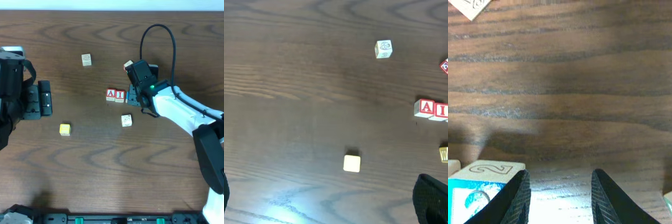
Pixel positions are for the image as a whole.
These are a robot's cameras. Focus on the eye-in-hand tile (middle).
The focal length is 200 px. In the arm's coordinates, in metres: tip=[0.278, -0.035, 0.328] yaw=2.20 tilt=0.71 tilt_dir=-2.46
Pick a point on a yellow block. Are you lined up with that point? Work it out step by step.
Yellow block: at (351, 163)
Spot straight below the gripper: (324, 168)
Error right in the picture ≈ 0.053 m
Error up in the picture ≈ 0.012 m
Picture right, in the arm's axes = (cos(yaw), sin(yaw)) = (cos(2.20), sin(2.20)) = (-0.589, 0.808)
Picture up, in the arm's axes = (-sin(yaw), cos(yaw)) = (-0.808, -0.589)
Move = error right × picture right + error up × picture up = 0.053 × (-0.589, 0.808) + 0.012 × (-0.808, -0.589) = (-0.041, 0.036) m
Target = tip + move = (0.278, -0.035) + (-0.041, 0.036) = (0.237, 0.001) m
Distance to move = √((-0.041)² + 0.036²) = 0.055 m
Lined up (within 0.02 m)? 0.055 ≥ 0.02, so no
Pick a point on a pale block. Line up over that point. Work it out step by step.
Pale block: at (384, 48)
Spot straight below the gripper: (324, 168)
Error right in the picture ≈ 0.130 m
Error up in the picture ≈ 0.257 m
Picture right, in the arm's axes = (cos(yaw), sin(yaw)) = (cos(2.20), sin(2.20)) = (-0.589, 0.808)
Picture up, in the arm's axes = (-sin(yaw), cos(yaw)) = (-0.808, -0.589)
Move = error right × picture right + error up × picture up = 0.130 × (-0.589, 0.808) + 0.257 × (-0.808, -0.589) = (-0.284, -0.046) m
Target = tip + move = (0.278, -0.035) + (-0.284, -0.046) = (-0.006, -0.081) m
Distance to move = √((-0.284)² + (-0.046)²) = 0.288 m
Already lined up (within 0.02 m)? 0.288 ≥ 0.02, so no
